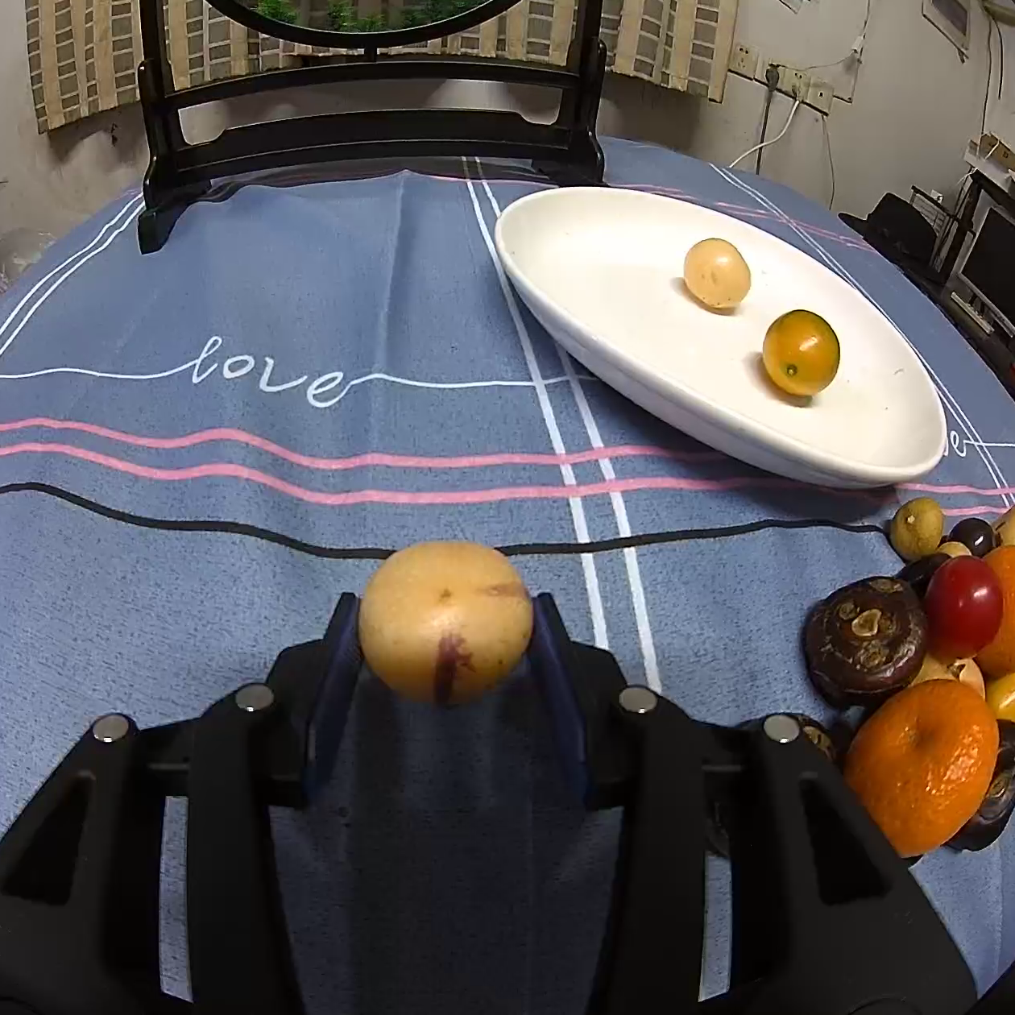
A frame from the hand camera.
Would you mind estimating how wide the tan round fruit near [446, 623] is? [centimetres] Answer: 3.7
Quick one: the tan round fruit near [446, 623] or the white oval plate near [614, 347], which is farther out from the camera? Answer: white oval plate
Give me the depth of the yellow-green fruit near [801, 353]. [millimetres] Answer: 163
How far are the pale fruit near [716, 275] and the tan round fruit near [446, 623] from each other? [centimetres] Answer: 22.8
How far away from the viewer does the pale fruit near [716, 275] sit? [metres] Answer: 0.214
